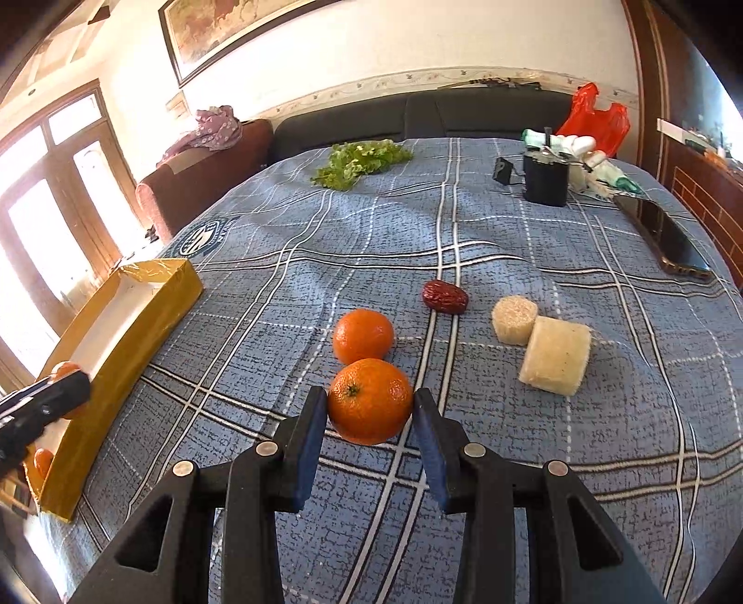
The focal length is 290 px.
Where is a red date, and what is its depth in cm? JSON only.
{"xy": [445, 296], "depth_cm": 17.3}
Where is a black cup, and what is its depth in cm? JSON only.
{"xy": [546, 179], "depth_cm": 22.9}
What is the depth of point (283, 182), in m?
0.477
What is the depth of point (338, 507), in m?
0.112
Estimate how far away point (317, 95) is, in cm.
131.1
